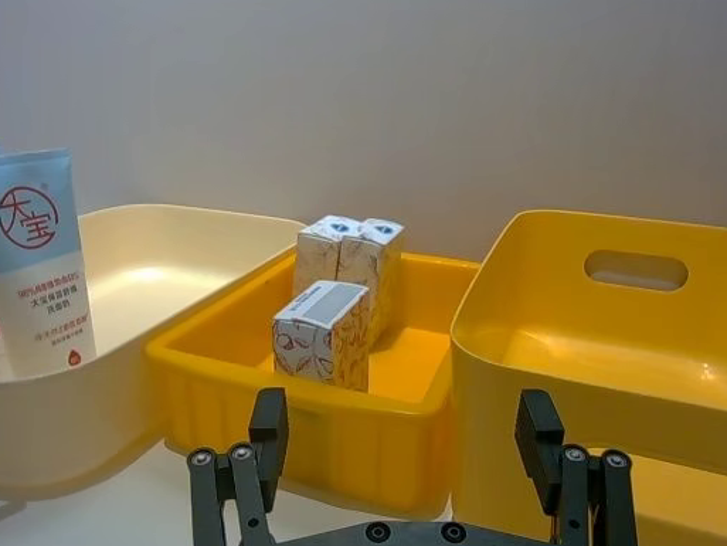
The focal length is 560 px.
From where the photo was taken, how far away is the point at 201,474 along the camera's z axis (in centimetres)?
13.9

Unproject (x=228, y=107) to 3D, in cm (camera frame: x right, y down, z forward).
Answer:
(-13.4, -16.5, 56.2)

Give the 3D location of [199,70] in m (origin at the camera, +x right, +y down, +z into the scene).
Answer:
(-0.163, -0.201, 0.562)

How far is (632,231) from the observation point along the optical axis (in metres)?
0.46

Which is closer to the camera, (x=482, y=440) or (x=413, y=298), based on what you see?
(x=482, y=440)

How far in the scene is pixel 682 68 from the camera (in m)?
0.41

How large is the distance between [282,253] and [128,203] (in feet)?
0.90

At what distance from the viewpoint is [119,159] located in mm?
634

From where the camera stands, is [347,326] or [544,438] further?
[347,326]

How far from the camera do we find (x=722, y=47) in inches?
15.74

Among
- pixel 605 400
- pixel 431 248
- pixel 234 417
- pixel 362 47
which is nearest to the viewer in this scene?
pixel 605 400

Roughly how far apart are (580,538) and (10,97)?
0.76 metres

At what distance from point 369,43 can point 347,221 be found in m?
0.16

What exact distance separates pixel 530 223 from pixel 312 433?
277 mm

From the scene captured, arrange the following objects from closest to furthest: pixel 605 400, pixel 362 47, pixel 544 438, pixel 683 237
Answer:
pixel 544 438, pixel 605 400, pixel 683 237, pixel 362 47

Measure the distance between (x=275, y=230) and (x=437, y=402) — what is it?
343mm

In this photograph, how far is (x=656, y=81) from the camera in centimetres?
42.1

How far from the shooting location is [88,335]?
1.228 ft

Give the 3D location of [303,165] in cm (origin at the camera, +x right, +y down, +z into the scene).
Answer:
(-5.8, -10.5, 55.3)

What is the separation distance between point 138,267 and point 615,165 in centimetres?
49.7

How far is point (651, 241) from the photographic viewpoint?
1.492 ft

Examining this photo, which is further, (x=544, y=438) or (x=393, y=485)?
(x=393, y=485)

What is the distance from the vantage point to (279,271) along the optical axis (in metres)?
0.46
